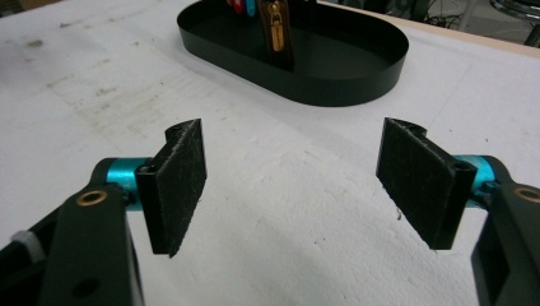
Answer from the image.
Give me the direct distance from the spot at pixel (x=504, y=135) to the tray located at (x=355, y=89). I need it in m.
0.120 m
0.1 m — is the tray located at (x=355, y=89) closer than that to the camera? Answer yes or no.
no
Between the wallet located at (x=277, y=32) and the spot at pixel (x=366, y=283), which is at greater depth?
the wallet located at (x=277, y=32)
What depth does the camera see the spot at pixel (x=372, y=137) at? I need it in m.
0.225 m
